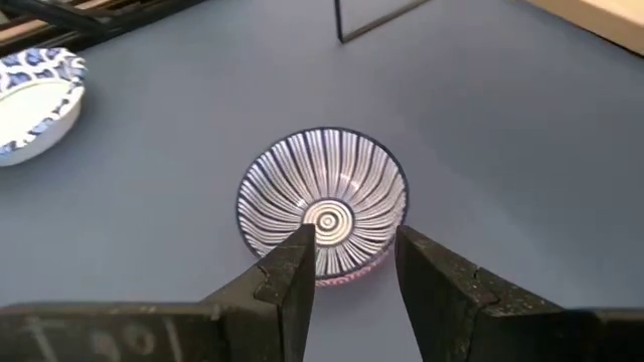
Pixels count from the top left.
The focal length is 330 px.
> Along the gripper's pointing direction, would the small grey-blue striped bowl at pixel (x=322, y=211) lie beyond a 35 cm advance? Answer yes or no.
No.
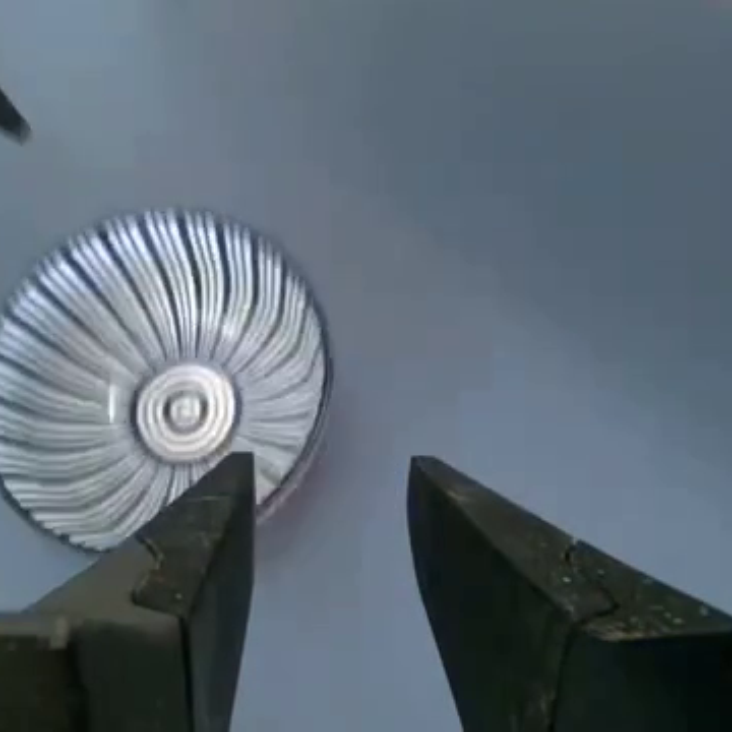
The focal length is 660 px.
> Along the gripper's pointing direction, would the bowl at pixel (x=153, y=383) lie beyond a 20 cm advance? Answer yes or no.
No.
